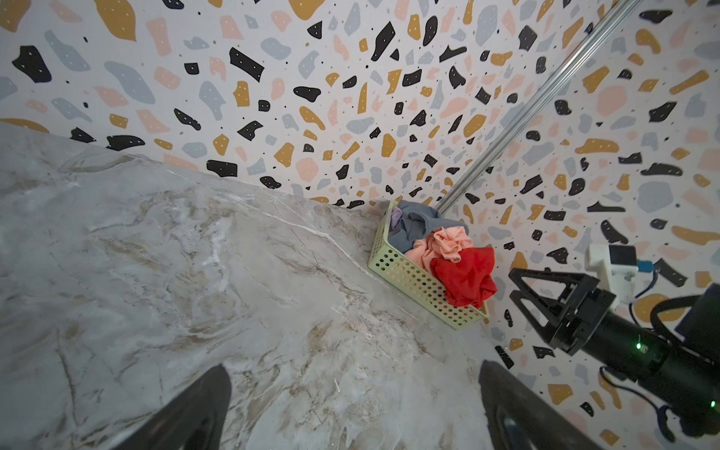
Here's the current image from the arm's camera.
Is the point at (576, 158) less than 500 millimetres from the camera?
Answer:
no
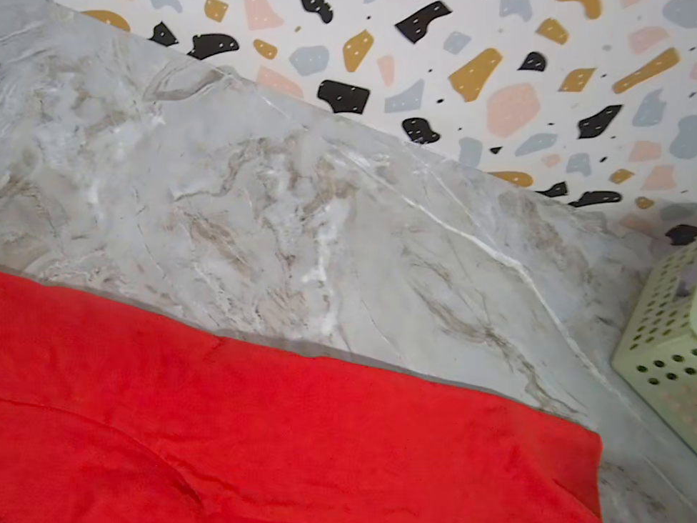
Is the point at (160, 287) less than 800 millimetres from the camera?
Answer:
yes
